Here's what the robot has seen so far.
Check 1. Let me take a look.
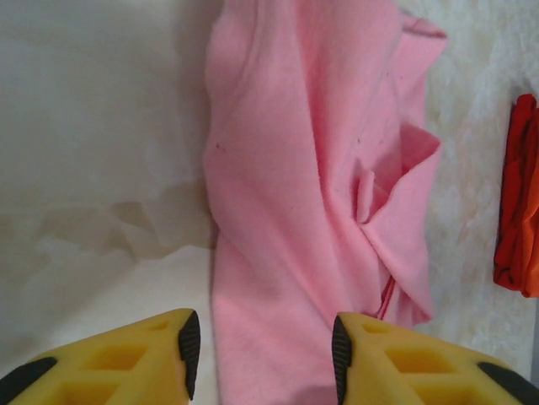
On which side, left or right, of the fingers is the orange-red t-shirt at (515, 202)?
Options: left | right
right

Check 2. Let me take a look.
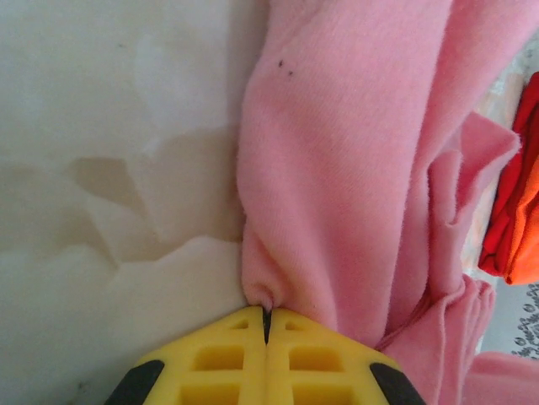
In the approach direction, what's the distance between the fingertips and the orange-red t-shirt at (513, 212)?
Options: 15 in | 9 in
9 in

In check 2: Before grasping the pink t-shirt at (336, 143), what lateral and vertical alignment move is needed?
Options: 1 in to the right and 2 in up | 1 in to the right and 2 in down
1 in to the right and 2 in up

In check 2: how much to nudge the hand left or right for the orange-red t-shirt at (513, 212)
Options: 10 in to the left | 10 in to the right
10 in to the right

